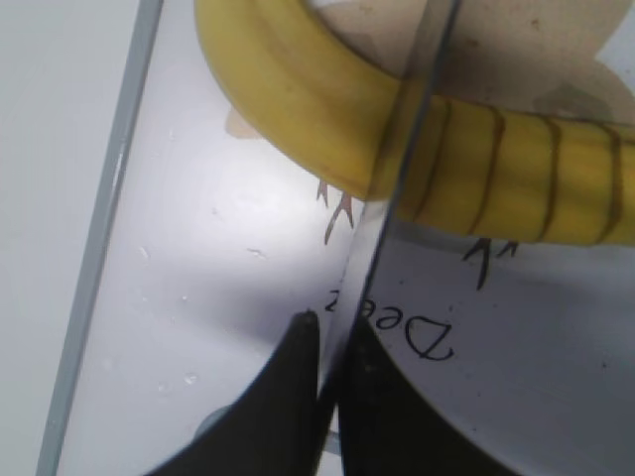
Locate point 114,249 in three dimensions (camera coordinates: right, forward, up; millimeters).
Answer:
(-73, 173, -9)

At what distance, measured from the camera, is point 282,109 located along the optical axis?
0.134 metres

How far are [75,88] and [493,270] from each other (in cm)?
15.6

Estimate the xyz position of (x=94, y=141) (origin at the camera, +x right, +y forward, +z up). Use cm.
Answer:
(-8.0, 17.3, 2.9)

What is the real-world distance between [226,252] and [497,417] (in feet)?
0.355

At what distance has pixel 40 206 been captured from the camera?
17.8 cm

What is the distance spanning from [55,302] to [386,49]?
0.149 meters

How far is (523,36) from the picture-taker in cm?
15.1

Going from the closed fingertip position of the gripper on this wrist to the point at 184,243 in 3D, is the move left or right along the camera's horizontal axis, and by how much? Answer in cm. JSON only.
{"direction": "left", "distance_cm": 5.0}

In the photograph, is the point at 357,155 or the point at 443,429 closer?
the point at 443,429

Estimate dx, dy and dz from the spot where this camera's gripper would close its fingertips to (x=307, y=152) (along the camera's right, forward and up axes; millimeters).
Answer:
(-6, 18, 53)

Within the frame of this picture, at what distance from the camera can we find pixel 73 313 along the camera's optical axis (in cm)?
17.7

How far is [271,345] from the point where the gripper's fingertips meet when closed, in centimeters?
5.6

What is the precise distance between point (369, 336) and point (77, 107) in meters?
0.134

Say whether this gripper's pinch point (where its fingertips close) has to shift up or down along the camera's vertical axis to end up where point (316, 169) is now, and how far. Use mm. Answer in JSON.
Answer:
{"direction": "up", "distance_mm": 48}

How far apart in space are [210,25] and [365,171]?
5.8 centimetres

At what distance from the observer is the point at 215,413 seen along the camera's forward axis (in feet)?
0.576

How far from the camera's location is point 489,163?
13.0cm

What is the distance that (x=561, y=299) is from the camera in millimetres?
160

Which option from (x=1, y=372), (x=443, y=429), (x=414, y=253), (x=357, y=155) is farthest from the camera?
(x=1, y=372)

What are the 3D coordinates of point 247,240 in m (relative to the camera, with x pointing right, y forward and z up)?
(-0.025, 0.168, -0.006)

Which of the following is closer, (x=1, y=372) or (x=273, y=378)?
(x=273, y=378)

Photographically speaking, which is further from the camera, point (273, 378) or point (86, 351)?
point (86, 351)

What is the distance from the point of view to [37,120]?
17.5cm

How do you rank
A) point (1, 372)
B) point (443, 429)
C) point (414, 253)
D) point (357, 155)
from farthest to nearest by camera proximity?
1. point (1, 372)
2. point (414, 253)
3. point (357, 155)
4. point (443, 429)

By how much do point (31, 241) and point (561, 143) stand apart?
0.587 ft

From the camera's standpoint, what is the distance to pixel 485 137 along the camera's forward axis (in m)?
0.129
